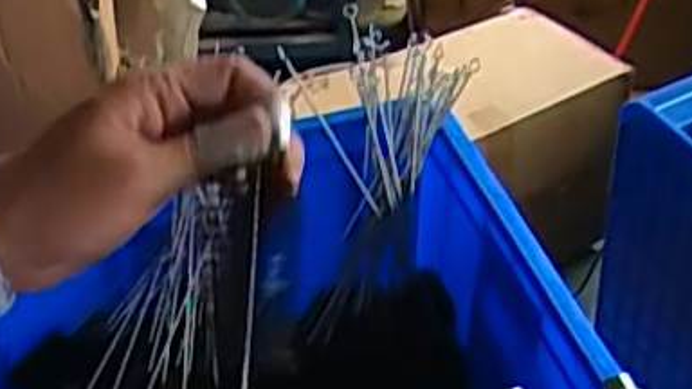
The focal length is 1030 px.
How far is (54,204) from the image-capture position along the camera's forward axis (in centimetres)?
34.8

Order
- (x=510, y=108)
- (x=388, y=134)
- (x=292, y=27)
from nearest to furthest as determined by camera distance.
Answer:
(x=388, y=134) < (x=510, y=108) < (x=292, y=27)

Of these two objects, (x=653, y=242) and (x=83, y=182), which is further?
(x=653, y=242)

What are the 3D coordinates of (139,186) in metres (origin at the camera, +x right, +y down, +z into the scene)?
(-0.068, -0.003, 0.348)

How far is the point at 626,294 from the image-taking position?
1.00 m

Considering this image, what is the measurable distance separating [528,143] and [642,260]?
454 millimetres

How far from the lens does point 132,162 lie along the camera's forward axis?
0.34m

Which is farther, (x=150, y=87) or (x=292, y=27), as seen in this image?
(x=292, y=27)

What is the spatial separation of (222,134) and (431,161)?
1.857ft

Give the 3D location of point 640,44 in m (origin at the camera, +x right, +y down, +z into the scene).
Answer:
(0.654, -0.335, 2.257)

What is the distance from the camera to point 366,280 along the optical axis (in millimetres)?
921

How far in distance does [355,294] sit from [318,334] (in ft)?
0.16

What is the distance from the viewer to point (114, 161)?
0.34 metres

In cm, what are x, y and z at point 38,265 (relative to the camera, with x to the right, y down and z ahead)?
(-10.5, 2.4, 36.1)

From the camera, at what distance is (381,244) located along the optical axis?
93.7 cm

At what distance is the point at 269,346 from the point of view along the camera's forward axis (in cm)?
90.0

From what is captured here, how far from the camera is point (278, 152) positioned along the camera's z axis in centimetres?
36.6

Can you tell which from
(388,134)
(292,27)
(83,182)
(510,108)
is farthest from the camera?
(292,27)

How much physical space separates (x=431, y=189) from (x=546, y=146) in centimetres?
52.5

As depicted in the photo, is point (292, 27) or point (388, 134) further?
point (292, 27)

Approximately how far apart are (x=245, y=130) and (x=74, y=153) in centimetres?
5.7

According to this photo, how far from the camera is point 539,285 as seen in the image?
0.76 meters

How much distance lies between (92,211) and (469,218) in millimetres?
610
